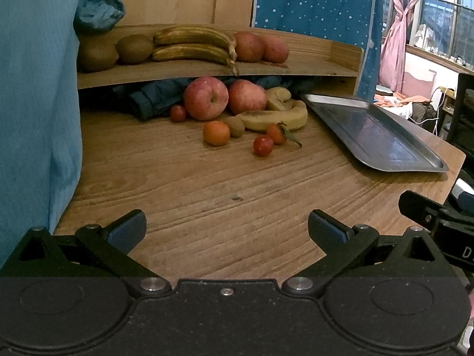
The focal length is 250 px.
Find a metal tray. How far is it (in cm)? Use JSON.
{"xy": [375, 138], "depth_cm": 38.4}
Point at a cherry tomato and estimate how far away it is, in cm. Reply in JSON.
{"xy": [262, 144], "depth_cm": 28.8}
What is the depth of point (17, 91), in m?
0.127
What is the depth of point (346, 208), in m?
0.222
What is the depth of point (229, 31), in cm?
47.5
